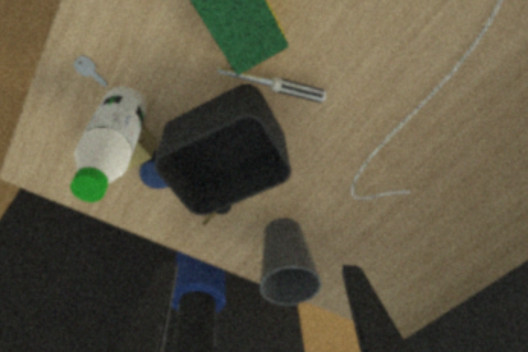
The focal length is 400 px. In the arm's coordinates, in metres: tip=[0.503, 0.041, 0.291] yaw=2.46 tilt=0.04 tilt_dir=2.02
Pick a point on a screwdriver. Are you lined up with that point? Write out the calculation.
Screwdriver: at (282, 86)
Spot straight below the gripper: (242, 26)
Offset right in the picture ≈ 0.044 m
Offset up in the picture ≈ -0.073 m
Picture right, in the arm's axes = (cos(yaw), sin(yaw)) = (cos(2.46), sin(2.46)) = (-0.777, 0.630)
Picture up, in the arm's axes = (-sin(yaw), cos(yaw)) = (-0.630, -0.777)
Move = offset right × picture right + offset up × picture up = 0.044 × (-0.777, 0.630) + (-0.073) × (-0.630, -0.777) = (0.012, 0.084) m
Target = tip + move = (0.503, 0.041) + (0.012, 0.084) = (0.515, 0.125) m
Distance to move = √(0.012² + 0.084²) = 0.085 m
Lined up (within 0.02 m)? 0.085 ≥ 0.02, so no
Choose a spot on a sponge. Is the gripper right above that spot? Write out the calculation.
Sponge: at (238, 14)
Spot straight below the gripper: (242, 26)
Offset right in the picture ≈ -0.005 m
Offset up in the picture ≈ 0.010 m
Picture right, in the arm's axes = (cos(yaw), sin(yaw)) = (cos(2.46), sin(2.46)) = (-0.777, 0.630)
Picture up, in the arm's axes = (-sin(yaw), cos(yaw)) = (-0.630, -0.777)
Move = offset right × picture right + offset up × picture up = -0.005 × (-0.777, 0.630) + 0.010 × (-0.630, -0.777) = (-0.002, -0.011) m
Target = tip + move = (0.503, 0.041) + (-0.002, -0.011) = (0.501, 0.030) m
Distance to move = √((-0.002)² + (-0.011)²) = 0.011 m
Lined up (within 0.02 m)? 0.011 < 0.02, so yes
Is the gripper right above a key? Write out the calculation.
Key: at (89, 69)
Spot straight below the gripper: (242, 26)
Offset right in the picture ≈ -0.169 m
Offset up in the picture ≈ -0.057 m
Picture right, in the arm's axes = (cos(yaw), sin(yaw)) = (cos(2.46), sin(2.46)) = (-0.777, 0.630)
Picture up, in the arm's axes = (-sin(yaw), cos(yaw)) = (-0.630, -0.777)
Move = offset right × picture right + offset up × picture up = -0.169 × (-0.777, 0.630) + (-0.057) × (-0.630, -0.777) = (0.167, -0.062) m
Target = tip + move = (0.503, 0.041) + (0.167, -0.062) = (0.670, -0.021) m
Distance to move = √(0.167² + (-0.062)²) = 0.178 m
Lined up (within 0.02 m)? 0.178 ≥ 0.02, so no
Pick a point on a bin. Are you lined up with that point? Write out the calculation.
Bin: at (224, 153)
Spot straight below the gripper: (242, 26)
Offset right in the picture ≈ -0.022 m
Offset up in the picture ≈ -0.170 m
Picture right, in the arm's axes = (cos(yaw), sin(yaw)) = (cos(2.46), sin(2.46)) = (-0.777, 0.630)
Picture up, in the arm's axes = (-sin(yaw), cos(yaw)) = (-0.630, -0.777)
Move = offset right × picture right + offset up × picture up = -0.022 × (-0.777, 0.630) + (-0.170) × (-0.630, -0.777) = (0.124, 0.118) m
Target = tip + move = (0.503, 0.041) + (0.124, 0.118) = (0.627, 0.159) m
Distance to move = √(0.124² + 0.118²) = 0.171 m
Lined up (within 0.02 m)? 0.171 ≥ 0.02, so no
